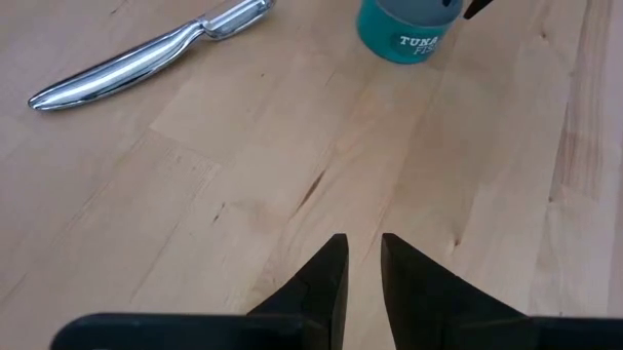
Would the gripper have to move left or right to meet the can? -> right
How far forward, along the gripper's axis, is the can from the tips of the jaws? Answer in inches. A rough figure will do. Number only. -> 5
